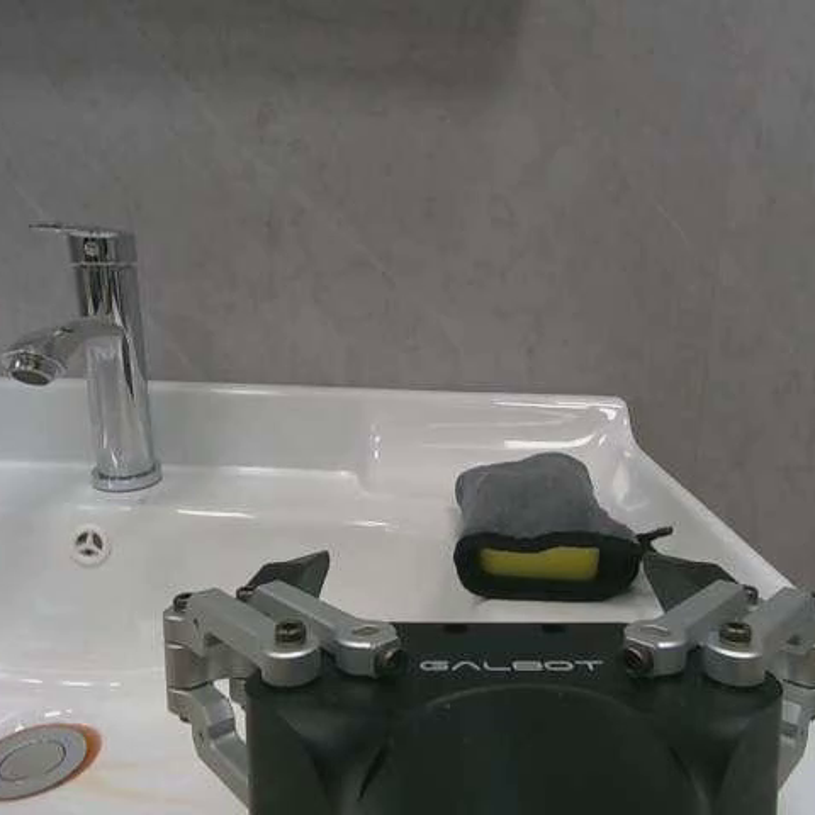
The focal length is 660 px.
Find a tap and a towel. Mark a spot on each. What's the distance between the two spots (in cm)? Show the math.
Tap: pixel (104, 360), depth ≈ 47.2 cm
Towel: pixel (544, 528), depth ≈ 35.0 cm
Difference across the image ≈ 31.5 cm
Depth difference = 47.2 - 35.0 = 12.2 cm
Total distance = √(difference across the image² + depth difference²) = √(31.5² + 12.2²) = 33.8 cm
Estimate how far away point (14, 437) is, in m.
0.54
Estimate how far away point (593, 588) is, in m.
0.35
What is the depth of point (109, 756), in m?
0.40
